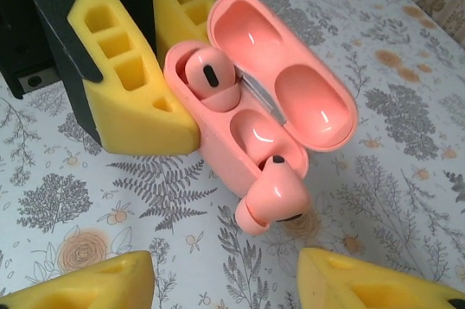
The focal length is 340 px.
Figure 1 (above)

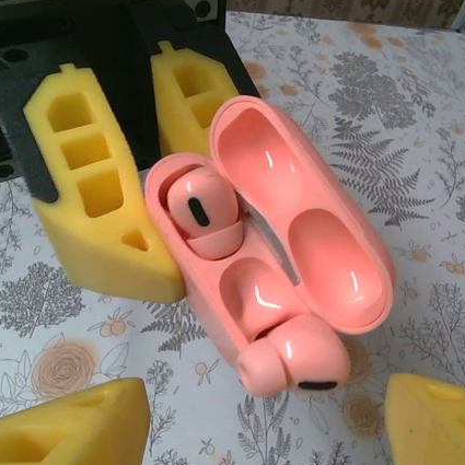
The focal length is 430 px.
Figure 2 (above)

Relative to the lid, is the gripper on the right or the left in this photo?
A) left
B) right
A
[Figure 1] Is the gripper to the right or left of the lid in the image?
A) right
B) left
B
